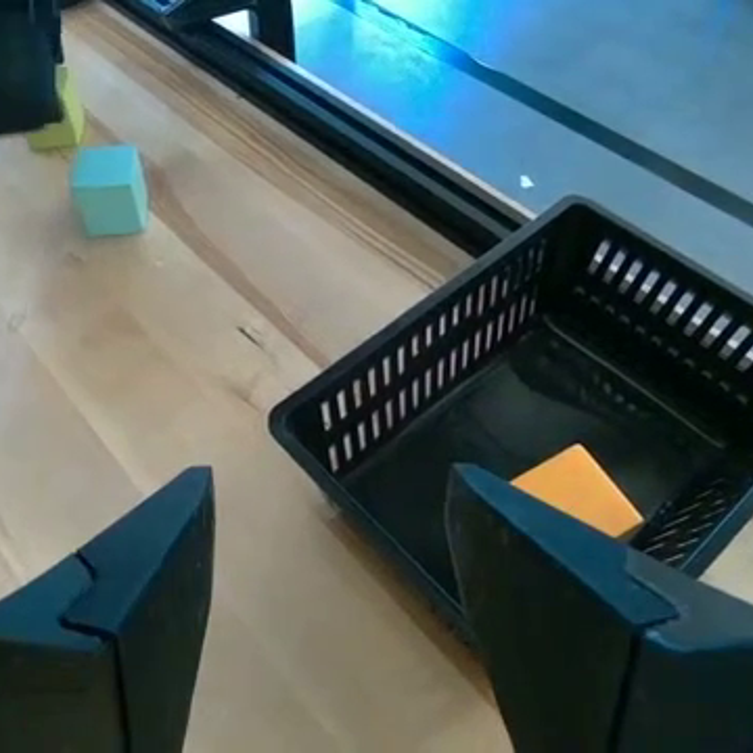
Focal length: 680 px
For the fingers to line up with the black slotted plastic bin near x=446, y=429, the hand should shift 56 millimetres to the right.
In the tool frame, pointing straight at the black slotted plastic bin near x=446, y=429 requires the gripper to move down.
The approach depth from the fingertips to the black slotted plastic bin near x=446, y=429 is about 146 millimetres.
